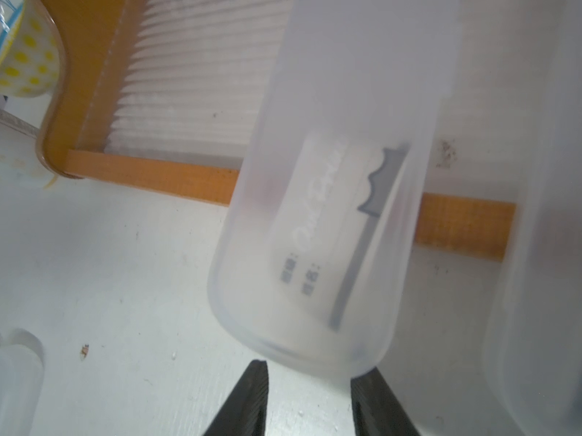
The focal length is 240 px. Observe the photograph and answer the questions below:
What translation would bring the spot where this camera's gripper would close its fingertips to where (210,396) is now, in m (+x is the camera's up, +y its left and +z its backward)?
(-0.045, 0.050, -0.046)

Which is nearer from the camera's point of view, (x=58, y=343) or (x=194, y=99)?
(x=194, y=99)

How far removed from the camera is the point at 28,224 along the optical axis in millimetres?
238

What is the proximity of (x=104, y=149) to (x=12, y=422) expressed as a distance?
221 mm

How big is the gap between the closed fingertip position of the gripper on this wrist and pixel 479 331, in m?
0.077

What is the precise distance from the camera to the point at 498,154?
0.326 feet

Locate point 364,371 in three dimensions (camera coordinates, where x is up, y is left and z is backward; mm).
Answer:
(-51, -26, -86)

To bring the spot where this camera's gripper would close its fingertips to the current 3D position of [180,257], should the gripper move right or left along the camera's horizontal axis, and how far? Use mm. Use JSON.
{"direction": "left", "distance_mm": 78}

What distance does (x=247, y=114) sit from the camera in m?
0.151

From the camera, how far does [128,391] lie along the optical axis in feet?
0.524

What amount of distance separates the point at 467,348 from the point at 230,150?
0.150 metres

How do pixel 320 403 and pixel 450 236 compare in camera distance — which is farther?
pixel 320 403

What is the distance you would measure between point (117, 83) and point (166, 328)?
0.628 ft

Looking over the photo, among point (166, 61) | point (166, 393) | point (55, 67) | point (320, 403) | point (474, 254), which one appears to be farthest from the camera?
point (55, 67)

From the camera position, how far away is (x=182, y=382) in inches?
5.80

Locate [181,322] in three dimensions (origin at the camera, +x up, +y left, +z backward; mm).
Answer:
(-64, 71, -155)

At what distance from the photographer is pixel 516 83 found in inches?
4.01

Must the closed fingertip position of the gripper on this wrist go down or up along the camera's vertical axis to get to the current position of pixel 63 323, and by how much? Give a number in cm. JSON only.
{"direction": "down", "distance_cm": 2.8}

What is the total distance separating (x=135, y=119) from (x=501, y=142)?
229 millimetres

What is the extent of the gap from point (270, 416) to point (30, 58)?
310mm

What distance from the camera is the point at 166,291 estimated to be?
16.4 cm

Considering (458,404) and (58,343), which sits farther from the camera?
(58,343)

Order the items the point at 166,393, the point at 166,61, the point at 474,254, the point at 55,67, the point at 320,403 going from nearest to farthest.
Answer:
the point at 474,254, the point at 320,403, the point at 166,393, the point at 166,61, the point at 55,67

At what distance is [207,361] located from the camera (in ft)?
0.471

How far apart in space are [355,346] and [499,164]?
87 mm

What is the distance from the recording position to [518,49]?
0.104 metres

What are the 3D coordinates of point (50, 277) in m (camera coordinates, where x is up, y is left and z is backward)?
(-0.050, 0.215, -0.210)
